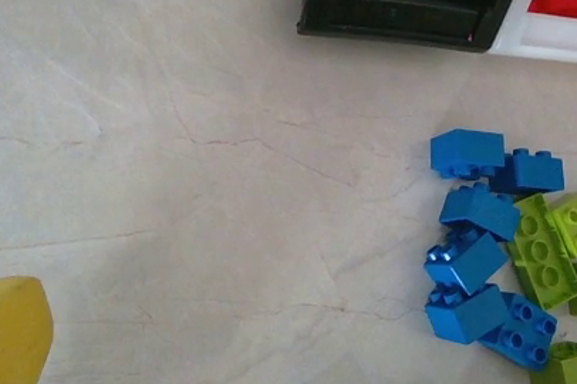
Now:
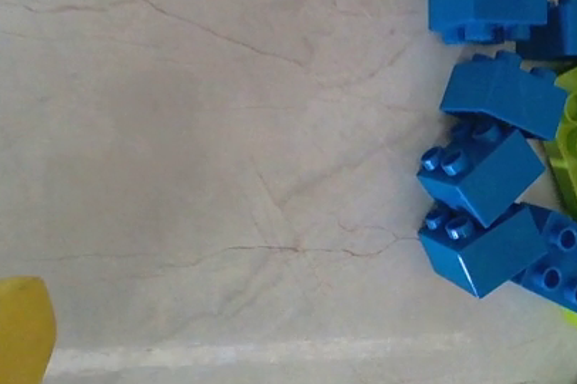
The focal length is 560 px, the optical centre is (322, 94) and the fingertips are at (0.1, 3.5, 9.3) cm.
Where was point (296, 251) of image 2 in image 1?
[343, 311]
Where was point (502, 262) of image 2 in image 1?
[482, 320]
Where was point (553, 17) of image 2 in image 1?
[509, 162]
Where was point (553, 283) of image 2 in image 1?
[518, 344]
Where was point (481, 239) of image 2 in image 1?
[467, 303]
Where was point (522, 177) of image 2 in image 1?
[492, 262]
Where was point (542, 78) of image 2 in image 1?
[504, 201]
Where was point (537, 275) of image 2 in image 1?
[507, 337]
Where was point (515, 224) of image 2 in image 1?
[489, 295]
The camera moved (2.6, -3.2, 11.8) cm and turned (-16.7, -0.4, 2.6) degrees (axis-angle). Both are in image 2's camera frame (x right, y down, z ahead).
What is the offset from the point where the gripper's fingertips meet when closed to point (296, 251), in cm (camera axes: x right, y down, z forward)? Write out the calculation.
Match in image 1: (343, 311)
Lens distortion: small
Without the rotation = (343, 311) rotated by (16.7, 0.4, -2.6) degrees = (351, 137)
Disparity in y = 137 - 251 = -114 px
Pixels from centre = 137 - 94 = 43 px
Depth = (focal length * move down - pixels from centre * move ahead) / disparity = (560 * (-3.2) - 43 * 11.8) / (-114) = (-1792 - 507.4) / (-114) = -2299.4 / (-114) = 20.2 cm
Right of the camera = (x - centre x) * depth / focal length = (296 - 322) * 20.2 / 560 = -0.9 cm
Down from the camera = (y - centre y) * depth / focal length = (251 - 94) * 20.2 / 560 = 5.7 cm
From the fingertips = (right, down, depth) - fingertips = (-0.9, 5.7, 20.2) - (0.1, 3.5, 9.3) = (-1.0, 2.2, 10.9) cm
Between the fingers? no
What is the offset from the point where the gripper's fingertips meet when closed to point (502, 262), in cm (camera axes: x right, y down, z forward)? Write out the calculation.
Match in image 1: (482, 320)
Lens distortion: small
Without the rotation = (482, 320) rotated by (16.7, 0.4, -2.6) degrees = (481, 139)
Disparity in y = 139 - 262 = -123 px
Pixels from centre = 139 - 94 = 45 px
Depth = (focal length * move down - pixels from centre * move ahead) / disparity = (560 * (-3.2) - 45 * 11.8) / (-123) = (-1792 - 531) / (-123) = -2323 / (-123) = 18.9 cm
Right of the camera = (x - centre x) * depth / focal length = (502 - 322) * 18.9 / 560 = 6.1 cm
Down from the camera = (y - centre y) * depth / focal length = (262 - 94) * 18.9 / 560 = 5.7 cm
From the fingertips = (right, down, depth) - fingertips = (6.1, 5.7, 18.9) - (0.1, 3.5, 9.3) = (6.0, 2.2, 9.6) cm
Between the fingers? no
